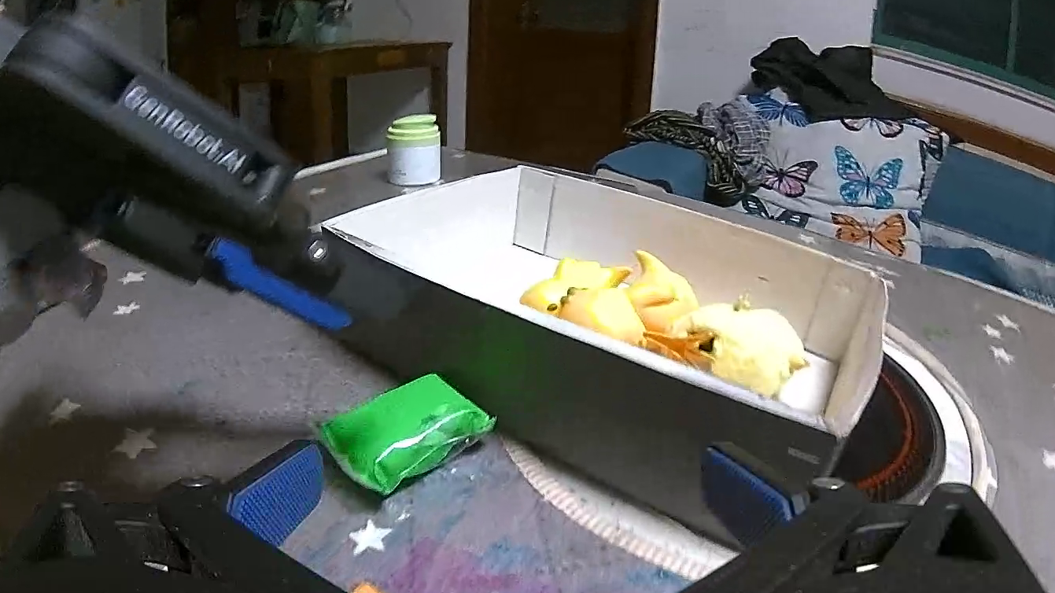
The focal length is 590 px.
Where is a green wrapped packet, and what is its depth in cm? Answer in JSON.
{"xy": [406, 429], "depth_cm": 24.0}
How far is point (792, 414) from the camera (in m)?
0.18
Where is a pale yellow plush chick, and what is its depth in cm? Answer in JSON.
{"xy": [748, 347], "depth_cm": 26.4}
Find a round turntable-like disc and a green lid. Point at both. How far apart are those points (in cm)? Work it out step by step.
Round turntable-like disc: at (905, 437), depth ≈ 27.7 cm
Green lid: at (414, 129), depth ≈ 63.2 cm
Difference in the image plane ≈ 43.6 cm
Depth difference = 63.2 - 27.7 = 35.5 cm
Straight-line distance = √(difference in the image plane² + depth difference²) = √(43.6² + 35.5²) = 56.2 cm
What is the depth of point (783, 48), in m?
1.62
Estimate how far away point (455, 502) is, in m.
0.23
